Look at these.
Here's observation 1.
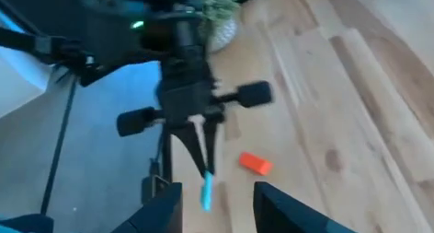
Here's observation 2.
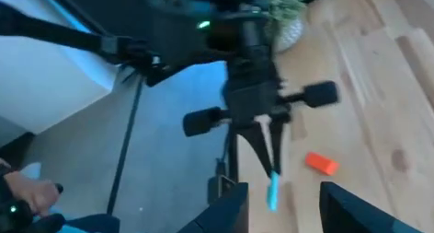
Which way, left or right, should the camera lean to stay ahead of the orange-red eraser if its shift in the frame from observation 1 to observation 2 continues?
right

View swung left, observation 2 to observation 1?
no

